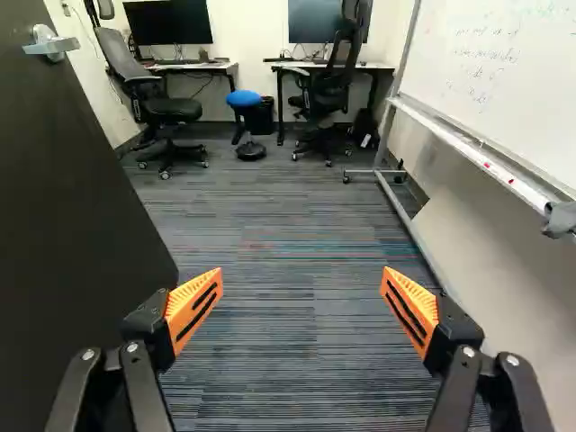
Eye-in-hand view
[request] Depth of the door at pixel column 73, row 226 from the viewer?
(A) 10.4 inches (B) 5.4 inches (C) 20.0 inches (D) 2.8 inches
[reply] (C) 20.0 inches
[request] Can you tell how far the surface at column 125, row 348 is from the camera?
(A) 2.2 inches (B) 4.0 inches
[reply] (B) 4.0 inches
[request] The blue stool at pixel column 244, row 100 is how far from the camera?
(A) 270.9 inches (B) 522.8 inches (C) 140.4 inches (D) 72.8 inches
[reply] (D) 72.8 inches
